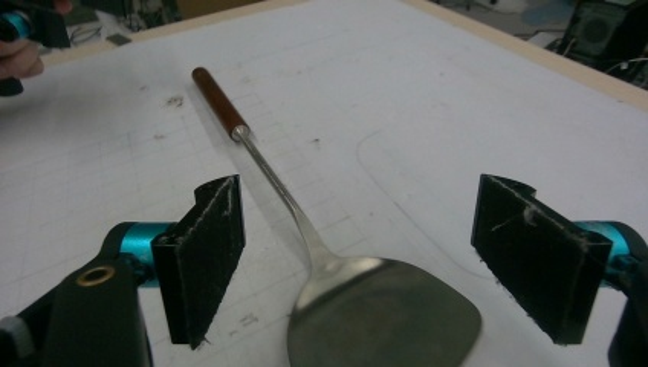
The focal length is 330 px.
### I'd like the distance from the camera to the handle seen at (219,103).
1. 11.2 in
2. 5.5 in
1

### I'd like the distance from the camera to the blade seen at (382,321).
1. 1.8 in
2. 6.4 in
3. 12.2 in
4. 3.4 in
2

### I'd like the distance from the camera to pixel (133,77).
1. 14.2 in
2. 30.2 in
1

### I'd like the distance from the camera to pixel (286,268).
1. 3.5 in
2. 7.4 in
2

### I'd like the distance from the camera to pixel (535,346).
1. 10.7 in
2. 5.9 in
2

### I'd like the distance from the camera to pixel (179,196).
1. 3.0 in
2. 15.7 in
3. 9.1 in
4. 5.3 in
3

